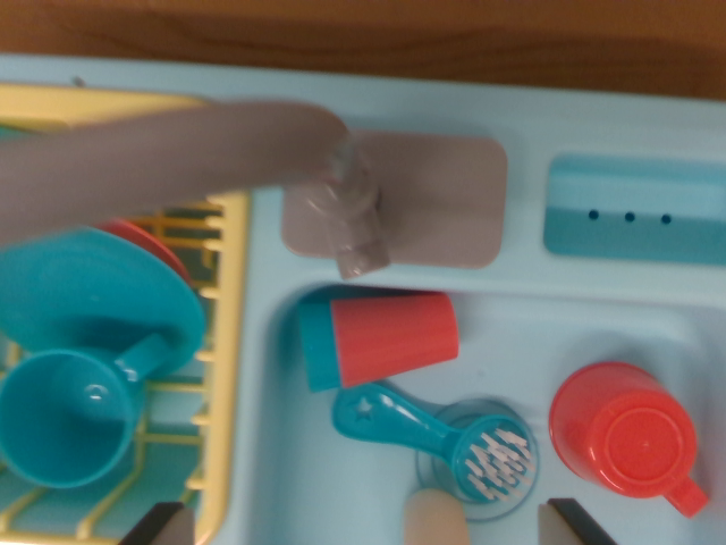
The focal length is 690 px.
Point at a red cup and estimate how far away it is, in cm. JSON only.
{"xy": [621, 432], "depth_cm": 29.1}
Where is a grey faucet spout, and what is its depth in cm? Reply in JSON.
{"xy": [96, 173], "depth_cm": 11.2}
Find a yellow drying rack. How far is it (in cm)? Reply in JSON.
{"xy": [28, 107], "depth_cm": 27.4}
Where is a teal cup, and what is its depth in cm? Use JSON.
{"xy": [72, 402], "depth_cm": 32.4}
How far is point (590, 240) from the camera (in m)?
0.308
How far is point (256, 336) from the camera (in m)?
0.273
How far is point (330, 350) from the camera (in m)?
0.294
